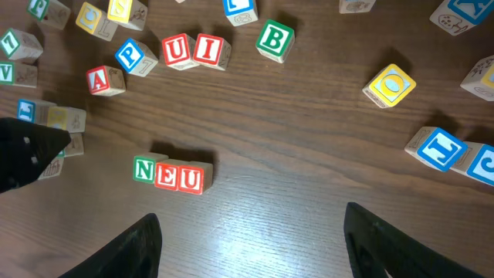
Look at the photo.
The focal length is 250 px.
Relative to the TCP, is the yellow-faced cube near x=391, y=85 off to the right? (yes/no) yes
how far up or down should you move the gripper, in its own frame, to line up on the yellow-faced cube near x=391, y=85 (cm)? It's 2.0 centimeters up in the gripper's frame.
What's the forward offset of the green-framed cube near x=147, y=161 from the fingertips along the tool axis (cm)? The green-framed cube near x=147, y=161: 18.4 centimeters.
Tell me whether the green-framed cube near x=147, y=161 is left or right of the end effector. It's left for the green-framed cube near x=147, y=161.
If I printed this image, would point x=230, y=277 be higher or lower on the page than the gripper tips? Point x=230, y=277 is lower in the image.
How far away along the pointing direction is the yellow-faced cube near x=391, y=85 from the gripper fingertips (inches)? 6.2 inches.
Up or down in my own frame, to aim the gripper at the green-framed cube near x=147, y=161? It's down in the gripper's frame.
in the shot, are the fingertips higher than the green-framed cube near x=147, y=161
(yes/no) No.
